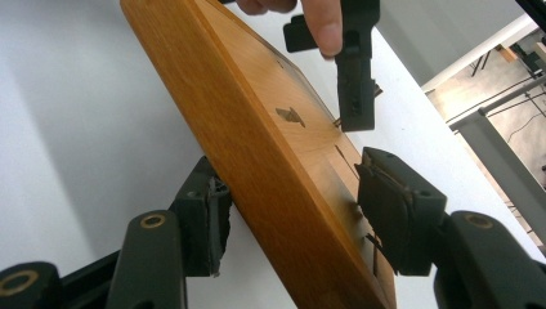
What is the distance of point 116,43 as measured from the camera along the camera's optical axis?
6.90 inches

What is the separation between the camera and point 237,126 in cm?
7.4

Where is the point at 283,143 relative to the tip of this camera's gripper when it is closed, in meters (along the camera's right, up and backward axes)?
(-0.006, 0.009, 0.039)

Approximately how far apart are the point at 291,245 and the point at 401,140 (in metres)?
0.277

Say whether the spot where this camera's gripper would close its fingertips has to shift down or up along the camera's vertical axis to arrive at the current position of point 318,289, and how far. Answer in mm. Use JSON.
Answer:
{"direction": "down", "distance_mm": 28}

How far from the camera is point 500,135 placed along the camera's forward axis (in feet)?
4.855

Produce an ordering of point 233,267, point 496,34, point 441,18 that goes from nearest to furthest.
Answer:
point 233,267
point 496,34
point 441,18

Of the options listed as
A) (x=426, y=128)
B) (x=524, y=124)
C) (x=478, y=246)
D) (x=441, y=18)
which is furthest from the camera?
(x=524, y=124)

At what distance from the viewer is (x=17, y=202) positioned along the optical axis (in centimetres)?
11.5

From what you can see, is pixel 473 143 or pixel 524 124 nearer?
pixel 473 143

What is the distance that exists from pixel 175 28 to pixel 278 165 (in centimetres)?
4.7

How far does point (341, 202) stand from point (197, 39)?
0.063 m

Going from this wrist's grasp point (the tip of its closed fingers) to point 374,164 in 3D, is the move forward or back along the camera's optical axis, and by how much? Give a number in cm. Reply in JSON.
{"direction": "back", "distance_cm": 1.8}

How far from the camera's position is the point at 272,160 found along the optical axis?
0.237 ft

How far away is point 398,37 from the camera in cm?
165.4

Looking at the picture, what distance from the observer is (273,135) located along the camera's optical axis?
72 millimetres

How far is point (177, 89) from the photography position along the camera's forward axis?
3.11 inches

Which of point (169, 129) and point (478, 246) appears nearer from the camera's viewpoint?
point (478, 246)

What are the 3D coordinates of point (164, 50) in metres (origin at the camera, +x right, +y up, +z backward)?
(-0.031, 0.029, -0.079)

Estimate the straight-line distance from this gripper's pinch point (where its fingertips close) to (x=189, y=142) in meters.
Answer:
0.085

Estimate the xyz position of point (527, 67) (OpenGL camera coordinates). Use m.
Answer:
(4.460, 1.517, -4.872)

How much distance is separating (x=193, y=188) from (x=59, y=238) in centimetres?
8.7

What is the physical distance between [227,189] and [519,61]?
669.5cm

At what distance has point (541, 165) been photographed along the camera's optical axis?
3.095 metres

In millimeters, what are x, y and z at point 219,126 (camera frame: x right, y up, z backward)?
(-14, 7, -76)

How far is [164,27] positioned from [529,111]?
5.197m

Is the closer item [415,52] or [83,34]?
[83,34]
